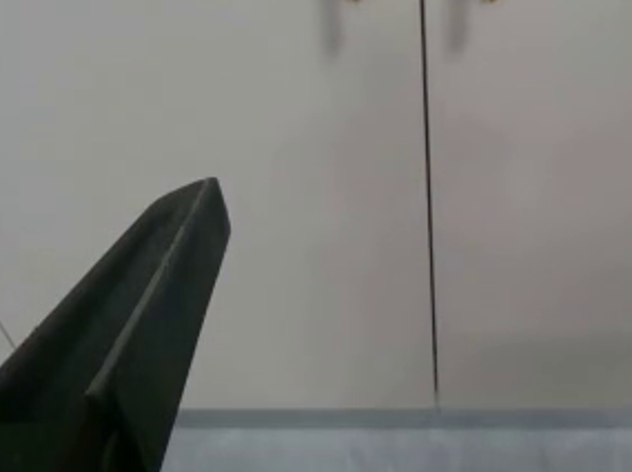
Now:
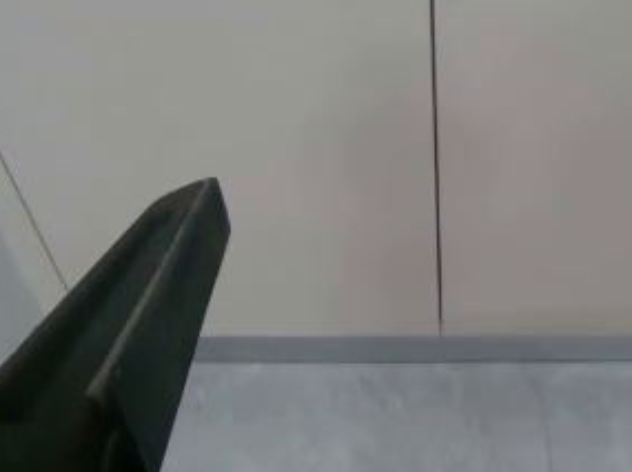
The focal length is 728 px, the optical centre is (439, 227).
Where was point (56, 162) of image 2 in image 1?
[1, 237]
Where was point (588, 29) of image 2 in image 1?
[605, 96]
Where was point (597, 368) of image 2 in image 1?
[607, 437]
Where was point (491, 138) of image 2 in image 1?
[492, 211]
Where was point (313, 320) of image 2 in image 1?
[296, 395]
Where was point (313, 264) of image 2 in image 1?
[294, 340]
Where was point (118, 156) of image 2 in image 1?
[71, 230]
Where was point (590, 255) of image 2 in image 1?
[603, 331]
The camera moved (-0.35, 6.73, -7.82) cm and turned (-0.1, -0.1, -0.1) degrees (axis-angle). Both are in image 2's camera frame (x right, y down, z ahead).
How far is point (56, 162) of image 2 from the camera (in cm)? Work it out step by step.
Same point in image 1: (1, 237)
Lens distortion: small
With the camera's turn undone = (1, 237) rotated by (0.1, 0.1, 0.1) degrees = (3, 235)
Disparity in y = 235 - 162 = 73 px
Pixels from centre = 235 - 227 = 8 px
Depth = (focal length · move down - pixels from centre · move ahead) / disparity = (728 · 6.73 - 8 · (-7.82)) / 73 = (4899.44 - (-62.56)) / 73 = 4962 / 73 = 68.0 cm
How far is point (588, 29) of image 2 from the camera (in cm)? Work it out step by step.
Same point in image 1: (605, 96)
Lens distortion: small
With the camera's turn undone = (605, 96) rotated by (0.1, 0.1, 0.1) degrees = (607, 95)
Disparity in y = 95 - 29 = 66 px
Pixels from centre = 95 - 227 = -132 px
Depth = (focal length · move down - pixels from centre · move ahead) / disparity = (728 · 6.73 - (-132) · (-7.82)) / 66 = (4899.44 - 1032.24) / 66 = 3867.2 / 66 = 58.6 cm
